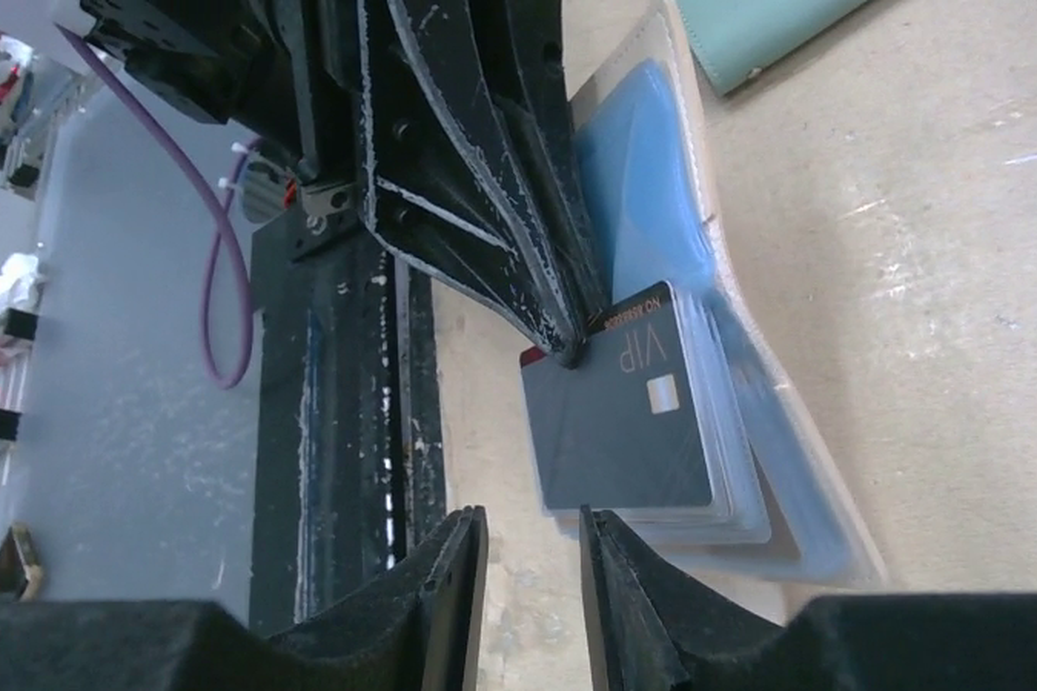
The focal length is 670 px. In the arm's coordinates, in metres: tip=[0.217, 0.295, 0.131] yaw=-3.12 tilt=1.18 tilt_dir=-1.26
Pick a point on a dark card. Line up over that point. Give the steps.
Dark card: at (613, 424)
Where the gripper would land: (721, 572)
Offset right in the image ≈ 0.004 m
Offset up in the image ≈ 0.034 m
Image right, in the arm's axes = (cos(yaw), sin(yaw)) = (cos(-3.12), sin(-3.12)) = (-1.000, -0.022)
Image up, in the arm's axes = (-sin(yaw), cos(yaw)) = (0.022, -1.000)
Move = offset right × image right + offset up × image up = 0.004 × (-1.000, -0.022) + 0.034 × (0.022, -1.000) = (-0.003, -0.034) m
New position = tip + move = (0.217, 0.295) + (-0.003, -0.034) = (0.214, 0.261) m
Length of the move = √((-0.003)² + (-0.034)²) = 0.034 m
Already lined up (within 0.02 m)? 0.034 ≥ 0.02, so no
